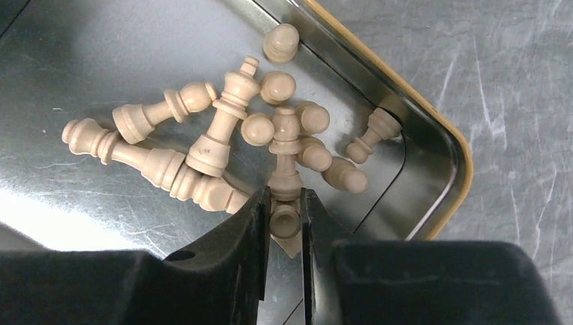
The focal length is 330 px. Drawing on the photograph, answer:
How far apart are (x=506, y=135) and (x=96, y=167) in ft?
0.72

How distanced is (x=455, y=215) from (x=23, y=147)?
8.79 inches

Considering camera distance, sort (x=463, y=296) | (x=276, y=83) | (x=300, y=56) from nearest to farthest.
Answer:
1. (x=463, y=296)
2. (x=276, y=83)
3. (x=300, y=56)

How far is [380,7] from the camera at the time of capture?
16.3cm

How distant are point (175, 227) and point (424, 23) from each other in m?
0.17

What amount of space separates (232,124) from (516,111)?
16.5 cm

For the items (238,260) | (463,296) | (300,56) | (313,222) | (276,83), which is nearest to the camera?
(463,296)

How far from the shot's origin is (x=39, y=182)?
15.1 cm

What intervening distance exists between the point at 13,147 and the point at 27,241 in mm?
44

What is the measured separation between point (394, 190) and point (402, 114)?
0.05m

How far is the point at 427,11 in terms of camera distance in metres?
0.17

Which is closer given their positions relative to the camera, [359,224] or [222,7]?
[222,7]

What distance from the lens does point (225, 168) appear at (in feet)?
0.53

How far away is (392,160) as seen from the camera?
0.565 feet

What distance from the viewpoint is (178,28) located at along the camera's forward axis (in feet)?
0.49

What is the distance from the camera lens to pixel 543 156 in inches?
7.53

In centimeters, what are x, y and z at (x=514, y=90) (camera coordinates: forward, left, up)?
(18.2, -13.3, 4.2)

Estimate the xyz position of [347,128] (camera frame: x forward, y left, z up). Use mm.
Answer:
(166, -32, 17)

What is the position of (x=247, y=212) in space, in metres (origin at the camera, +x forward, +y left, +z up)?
(0.112, 0.013, -0.017)

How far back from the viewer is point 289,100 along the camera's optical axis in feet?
0.53

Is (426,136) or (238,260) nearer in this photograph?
(238,260)

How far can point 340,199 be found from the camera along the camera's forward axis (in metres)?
0.17

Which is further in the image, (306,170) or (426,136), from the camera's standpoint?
(306,170)
